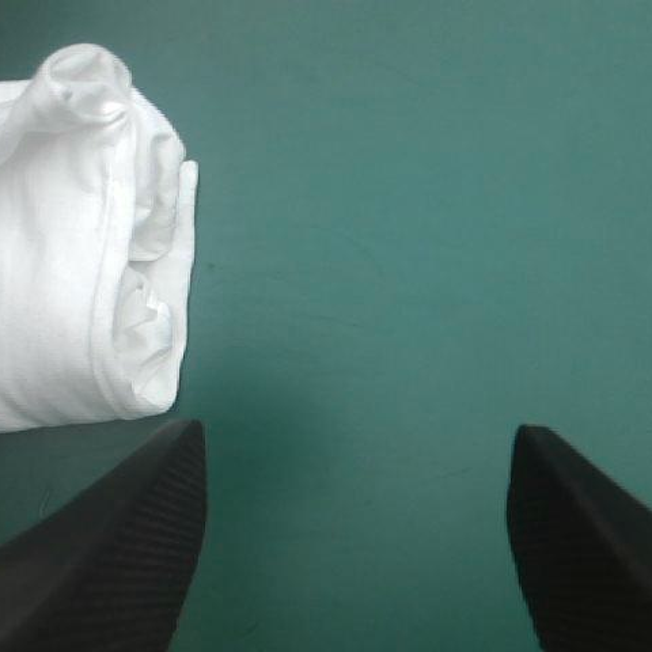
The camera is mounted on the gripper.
Q: Is the fabric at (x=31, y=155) right of the gripper or left of it?
A: Left
Q: What is the forward (approach-axis) distance from the jaw tips to the fabric?
A: Approximately 15.2 cm
